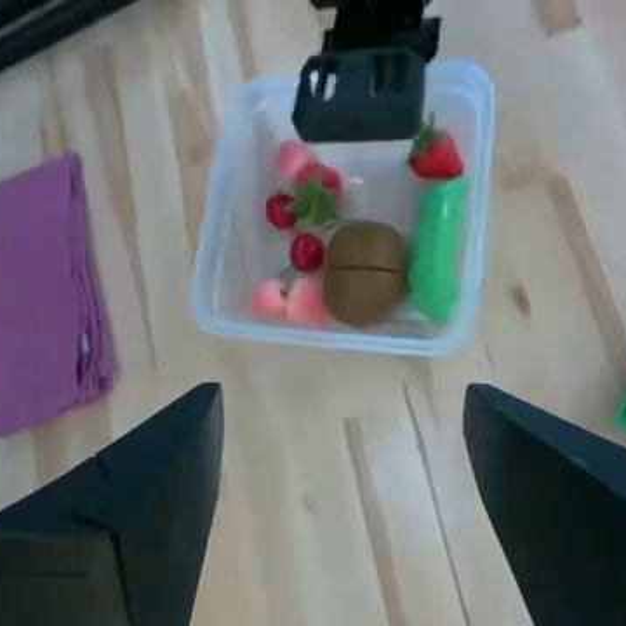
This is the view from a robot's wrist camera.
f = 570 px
1. Relative to the point where the closed fingertips meet, find the position of the brown kiwi-like ball along the camera axes x right, y up, z backward. Give the answer in cm.
(2.7, 5.4, -23.4)
2. where's the green produce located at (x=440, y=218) relative to the fingertips? xyz in cm, axes x right, y up, z backward
(7.1, 7.4, -23.1)
